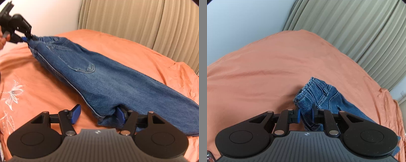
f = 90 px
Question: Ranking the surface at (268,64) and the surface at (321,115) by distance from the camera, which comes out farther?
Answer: The surface at (268,64)

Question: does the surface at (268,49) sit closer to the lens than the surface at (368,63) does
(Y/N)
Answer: Y

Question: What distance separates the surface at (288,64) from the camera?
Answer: 0.308 m

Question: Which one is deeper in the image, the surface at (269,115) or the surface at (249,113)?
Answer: The surface at (249,113)

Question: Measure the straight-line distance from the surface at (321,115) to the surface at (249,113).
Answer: 0.139 m

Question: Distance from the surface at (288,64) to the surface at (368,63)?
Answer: 1.504 m

